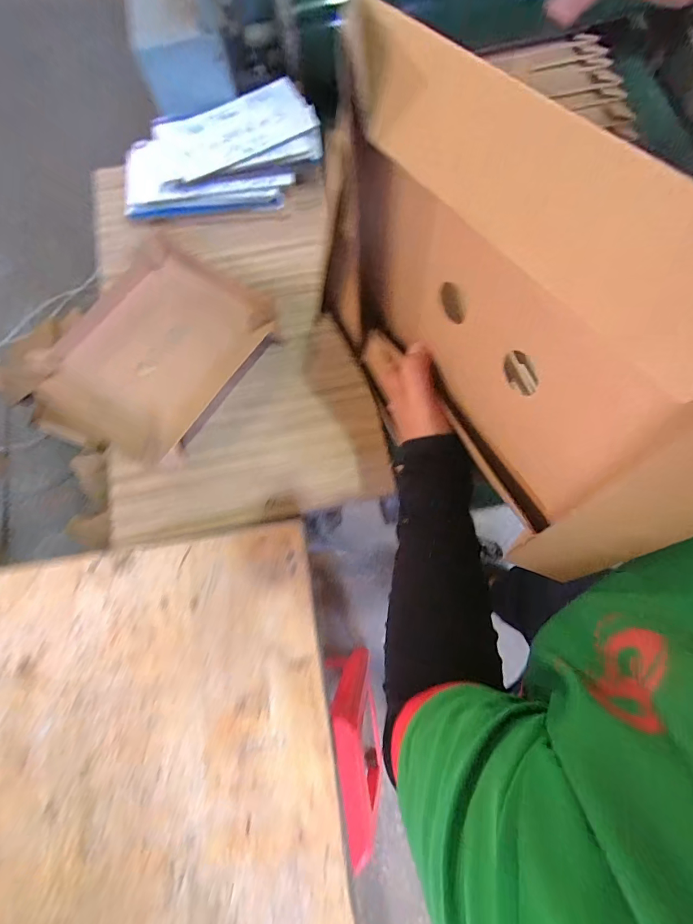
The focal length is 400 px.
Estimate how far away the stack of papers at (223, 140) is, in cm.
67.6
